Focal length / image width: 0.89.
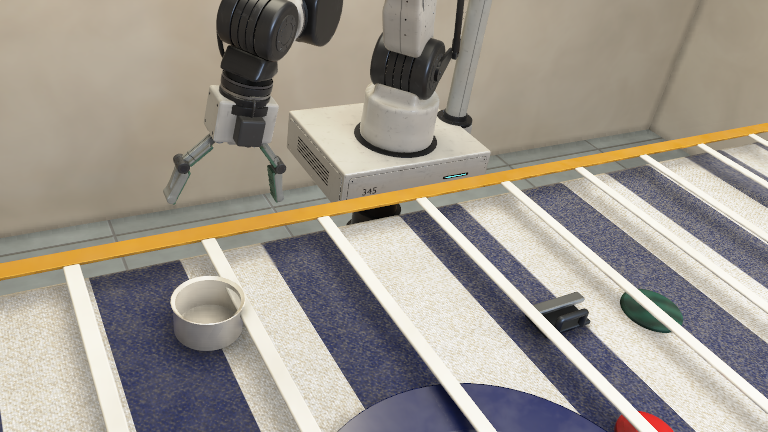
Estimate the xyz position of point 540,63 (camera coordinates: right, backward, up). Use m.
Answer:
(0.721, -3.153, 0.703)

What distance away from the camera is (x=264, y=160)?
106.24 inches

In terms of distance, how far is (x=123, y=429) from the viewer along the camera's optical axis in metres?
0.812

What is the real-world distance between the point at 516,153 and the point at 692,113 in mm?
1021

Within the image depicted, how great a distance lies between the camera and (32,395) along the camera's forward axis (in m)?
0.890

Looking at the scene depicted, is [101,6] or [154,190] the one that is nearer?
[101,6]

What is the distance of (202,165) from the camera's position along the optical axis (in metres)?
2.572

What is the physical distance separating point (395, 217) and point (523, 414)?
20.19 inches

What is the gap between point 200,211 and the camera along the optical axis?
8.624ft

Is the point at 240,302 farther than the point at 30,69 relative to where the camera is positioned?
No

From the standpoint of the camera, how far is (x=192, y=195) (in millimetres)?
2625

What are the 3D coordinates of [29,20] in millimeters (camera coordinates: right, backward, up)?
(-1042, -2010, 574)

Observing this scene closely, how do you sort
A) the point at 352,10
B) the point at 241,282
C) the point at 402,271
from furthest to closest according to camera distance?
the point at 352,10, the point at 402,271, the point at 241,282

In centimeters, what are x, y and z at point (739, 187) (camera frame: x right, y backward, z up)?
(86.4, -166.3, 6.9)

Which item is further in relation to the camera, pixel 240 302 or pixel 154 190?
pixel 154 190

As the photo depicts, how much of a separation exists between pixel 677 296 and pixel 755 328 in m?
0.138

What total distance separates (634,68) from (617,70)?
0.123m

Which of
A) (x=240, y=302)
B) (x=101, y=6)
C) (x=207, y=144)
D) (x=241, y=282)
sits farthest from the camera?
(x=101, y=6)

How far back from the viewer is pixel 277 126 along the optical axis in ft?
8.660

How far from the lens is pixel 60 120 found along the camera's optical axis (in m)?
2.218

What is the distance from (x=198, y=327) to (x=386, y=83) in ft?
2.328

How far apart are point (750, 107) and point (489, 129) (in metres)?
1.296

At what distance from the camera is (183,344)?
992 millimetres
